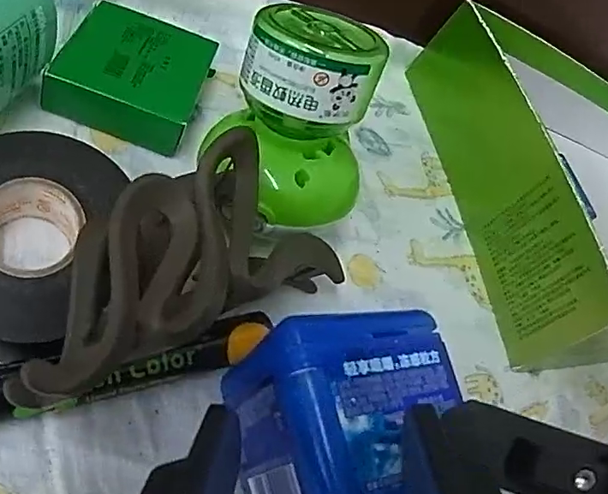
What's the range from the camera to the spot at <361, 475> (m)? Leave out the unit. 0.112
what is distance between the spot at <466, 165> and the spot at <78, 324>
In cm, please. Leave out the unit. 22.0
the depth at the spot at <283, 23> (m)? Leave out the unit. 0.152
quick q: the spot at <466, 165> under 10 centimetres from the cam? no
